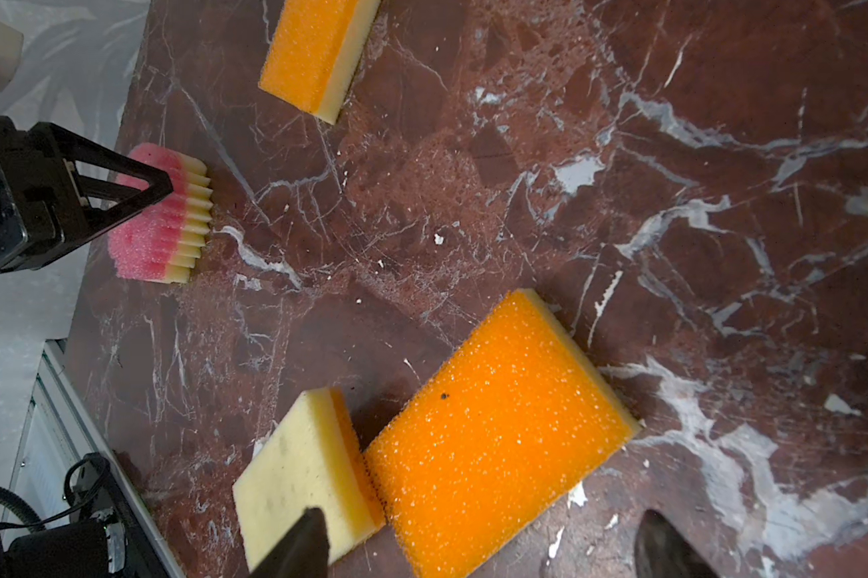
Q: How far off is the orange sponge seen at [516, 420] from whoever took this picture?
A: 17.8 centimeters
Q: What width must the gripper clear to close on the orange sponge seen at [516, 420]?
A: 6.8 centimeters
